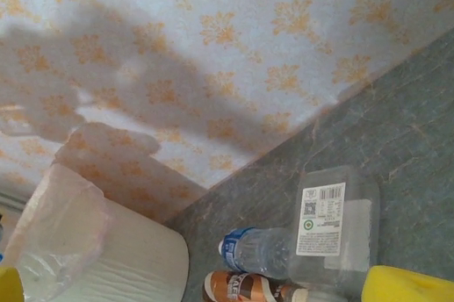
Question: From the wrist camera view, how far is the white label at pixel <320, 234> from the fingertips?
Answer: 33.6 centimetres

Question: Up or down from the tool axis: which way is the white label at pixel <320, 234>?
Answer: down

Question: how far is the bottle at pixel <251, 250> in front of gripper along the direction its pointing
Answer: 27.9 centimetres

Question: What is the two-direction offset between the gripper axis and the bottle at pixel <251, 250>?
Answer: right 7.8 centimetres, then down 23.8 centimetres

